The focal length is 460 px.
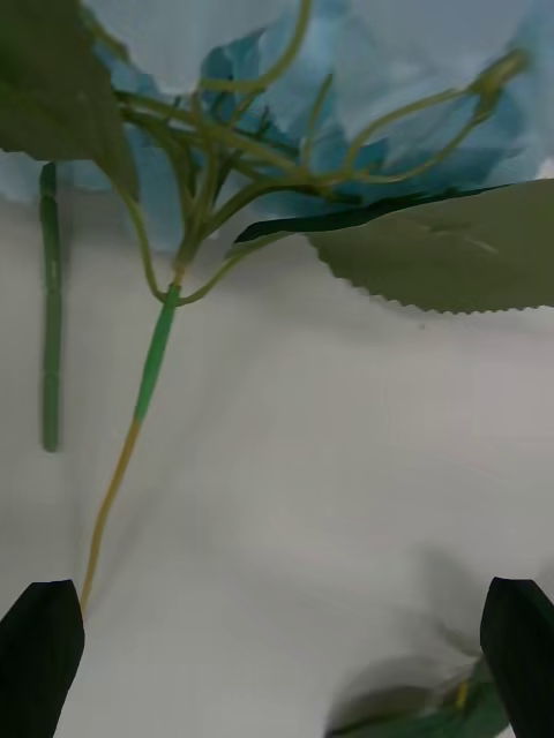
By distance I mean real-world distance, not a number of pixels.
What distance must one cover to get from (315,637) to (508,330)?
0.165m

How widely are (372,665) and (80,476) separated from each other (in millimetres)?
168

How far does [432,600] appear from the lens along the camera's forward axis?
0.693 feet

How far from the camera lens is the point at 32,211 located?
0.157 meters

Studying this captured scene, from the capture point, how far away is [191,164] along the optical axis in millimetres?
150

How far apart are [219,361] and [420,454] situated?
9.2cm

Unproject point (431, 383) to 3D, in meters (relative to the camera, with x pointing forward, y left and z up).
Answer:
(0.180, -0.063, -0.005)

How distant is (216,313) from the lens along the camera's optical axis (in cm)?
16.9

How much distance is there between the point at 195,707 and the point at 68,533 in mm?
115

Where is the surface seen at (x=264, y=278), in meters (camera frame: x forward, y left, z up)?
(0.166, 0.002, 0.034)

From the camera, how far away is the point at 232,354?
174 millimetres

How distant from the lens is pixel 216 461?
0.187m

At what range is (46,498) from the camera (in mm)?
189

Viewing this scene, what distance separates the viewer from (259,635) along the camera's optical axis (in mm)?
214

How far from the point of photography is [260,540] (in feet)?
0.650

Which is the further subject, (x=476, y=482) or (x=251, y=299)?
(x=476, y=482)

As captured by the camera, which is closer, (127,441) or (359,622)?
(127,441)

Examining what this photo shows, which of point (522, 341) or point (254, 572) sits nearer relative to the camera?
point (522, 341)

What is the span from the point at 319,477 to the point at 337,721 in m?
0.143

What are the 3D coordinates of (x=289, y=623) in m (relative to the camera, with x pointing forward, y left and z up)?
(0.212, -0.008, -0.119)

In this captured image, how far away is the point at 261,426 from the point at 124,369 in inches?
2.28
